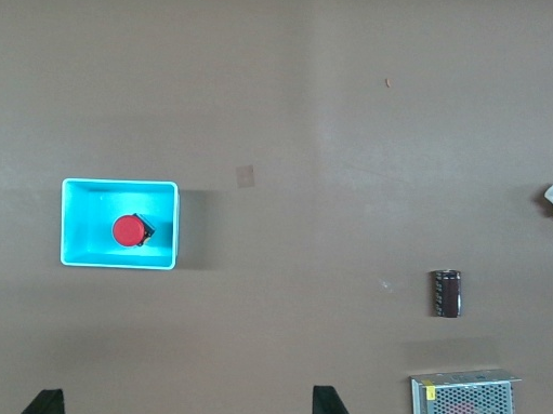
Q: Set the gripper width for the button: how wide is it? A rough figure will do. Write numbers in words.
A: Four centimetres
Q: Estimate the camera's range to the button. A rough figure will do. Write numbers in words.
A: Fifty centimetres
